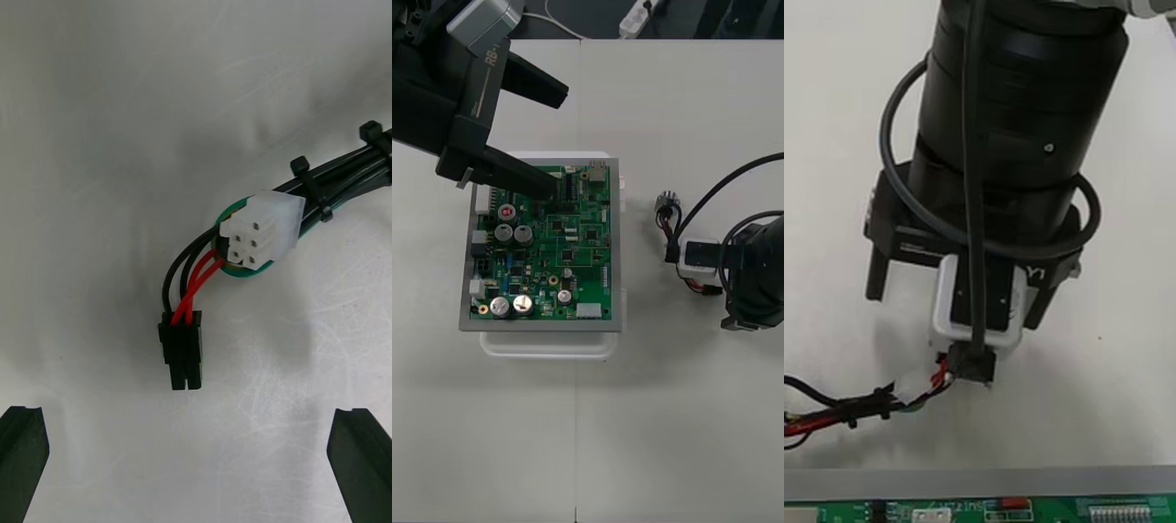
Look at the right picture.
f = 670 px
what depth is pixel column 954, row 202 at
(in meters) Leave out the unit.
0.333
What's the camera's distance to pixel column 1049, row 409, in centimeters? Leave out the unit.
43.1
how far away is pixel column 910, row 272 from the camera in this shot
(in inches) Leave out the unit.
18.5
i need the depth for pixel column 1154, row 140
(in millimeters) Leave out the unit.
607
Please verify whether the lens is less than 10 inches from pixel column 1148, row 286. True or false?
False
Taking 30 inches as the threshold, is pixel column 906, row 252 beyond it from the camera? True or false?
False
